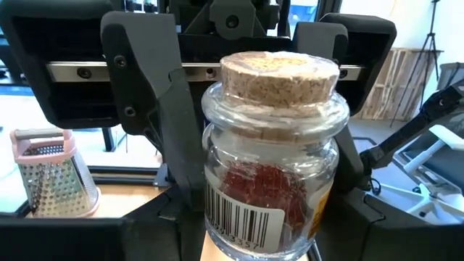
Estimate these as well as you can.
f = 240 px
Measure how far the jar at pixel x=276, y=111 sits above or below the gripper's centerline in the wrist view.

Up: 4.2 cm.

